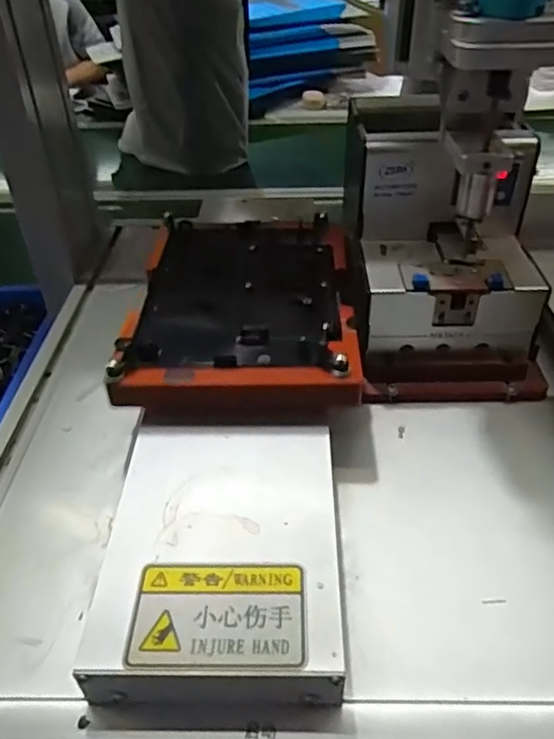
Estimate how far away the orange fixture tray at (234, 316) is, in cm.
43.6
